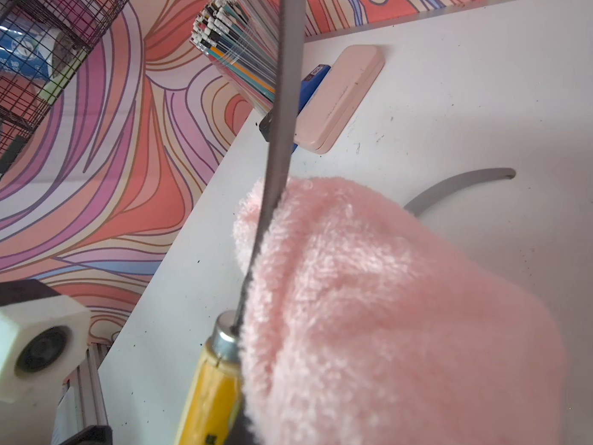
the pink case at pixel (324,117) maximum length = 17cm
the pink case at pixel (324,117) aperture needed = 6cm
